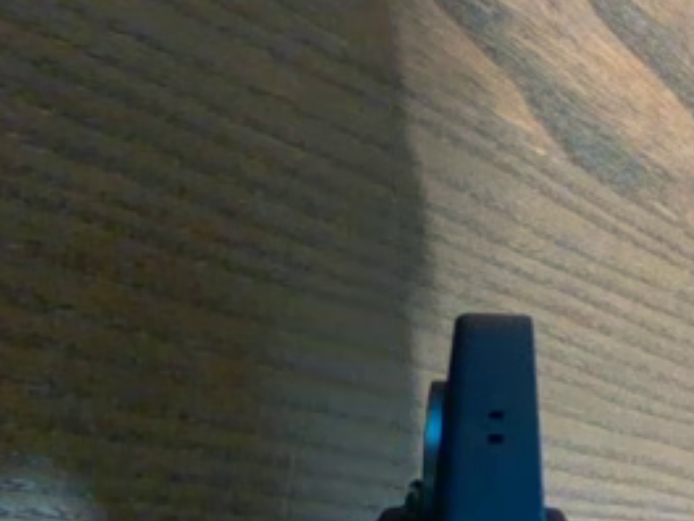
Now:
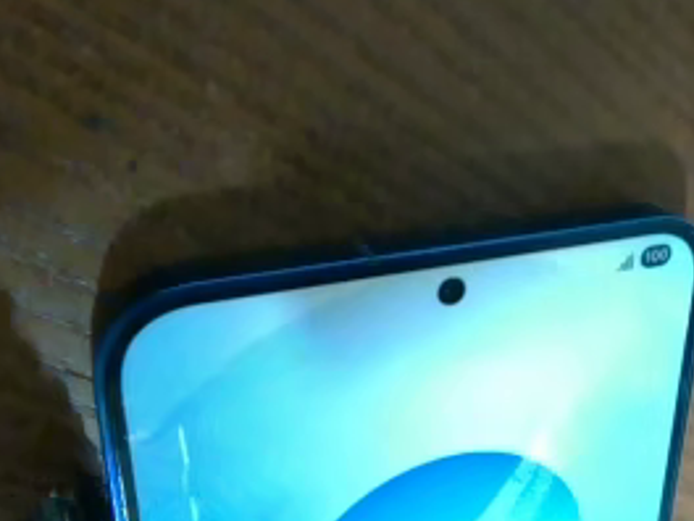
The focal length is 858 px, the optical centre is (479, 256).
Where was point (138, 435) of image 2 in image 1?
out of view
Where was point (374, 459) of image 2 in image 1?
out of view
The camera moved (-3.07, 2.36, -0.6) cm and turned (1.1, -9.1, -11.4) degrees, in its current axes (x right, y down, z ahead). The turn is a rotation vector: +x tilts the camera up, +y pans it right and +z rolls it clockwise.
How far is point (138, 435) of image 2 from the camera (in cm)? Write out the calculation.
Match in image 1: out of view, so can't triangulate
Estimated depth ≈ 8.6 cm
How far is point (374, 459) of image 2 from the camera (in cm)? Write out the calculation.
Match in image 1: out of view, so can't triangulate
Estimated depth ≈ 10.0 cm
